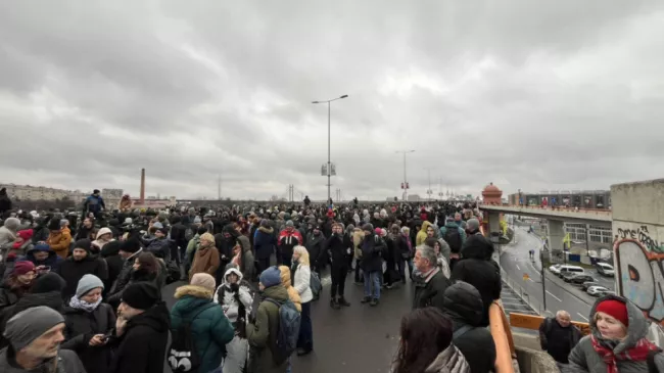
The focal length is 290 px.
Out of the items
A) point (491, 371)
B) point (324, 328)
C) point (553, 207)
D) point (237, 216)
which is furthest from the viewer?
point (553, 207)

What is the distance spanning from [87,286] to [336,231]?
463 centimetres

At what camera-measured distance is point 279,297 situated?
3.70 m

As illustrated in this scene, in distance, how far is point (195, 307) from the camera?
115 inches

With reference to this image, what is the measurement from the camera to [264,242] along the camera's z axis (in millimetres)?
7582

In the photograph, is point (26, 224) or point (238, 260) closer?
point (238, 260)

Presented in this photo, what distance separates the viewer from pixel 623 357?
2186 mm

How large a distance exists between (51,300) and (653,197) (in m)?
10.2

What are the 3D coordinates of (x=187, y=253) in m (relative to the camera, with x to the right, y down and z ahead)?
(-3.43, 1.60, 6.84)

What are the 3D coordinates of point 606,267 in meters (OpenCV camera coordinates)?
(41.89, 12.33, 43.94)

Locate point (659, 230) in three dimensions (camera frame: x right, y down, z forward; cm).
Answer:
(680, 91, 597)

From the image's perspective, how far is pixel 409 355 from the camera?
5.56 feet

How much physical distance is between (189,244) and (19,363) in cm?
524

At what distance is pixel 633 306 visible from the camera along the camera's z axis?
7.20 ft

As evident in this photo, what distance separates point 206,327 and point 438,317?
2322 millimetres

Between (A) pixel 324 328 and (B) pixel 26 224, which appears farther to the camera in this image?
(B) pixel 26 224

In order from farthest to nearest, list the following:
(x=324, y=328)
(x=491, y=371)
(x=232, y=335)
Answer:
(x=324, y=328), (x=232, y=335), (x=491, y=371)

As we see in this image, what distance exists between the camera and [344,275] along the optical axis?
666 cm

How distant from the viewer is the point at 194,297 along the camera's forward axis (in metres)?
2.93

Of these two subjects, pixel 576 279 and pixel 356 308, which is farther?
pixel 576 279

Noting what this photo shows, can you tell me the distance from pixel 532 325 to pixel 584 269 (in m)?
60.6

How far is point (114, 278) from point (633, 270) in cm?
1044

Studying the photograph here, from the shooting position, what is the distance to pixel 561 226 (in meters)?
52.2
